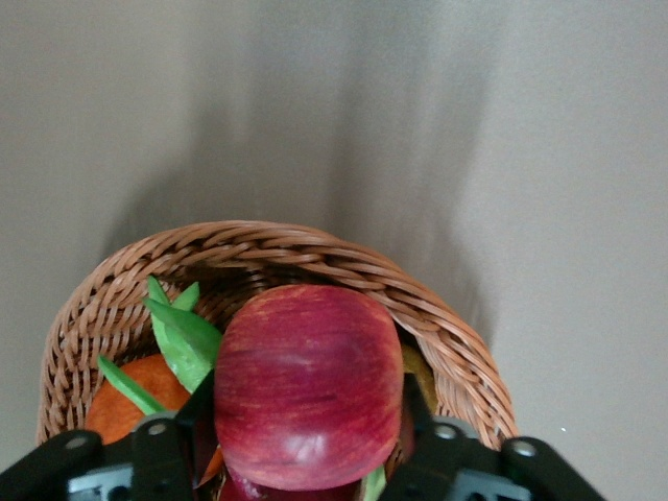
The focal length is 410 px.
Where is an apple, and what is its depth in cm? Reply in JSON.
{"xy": [309, 402], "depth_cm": 12.1}
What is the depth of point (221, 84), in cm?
20.7
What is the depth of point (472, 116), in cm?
19.8
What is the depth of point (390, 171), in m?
0.211
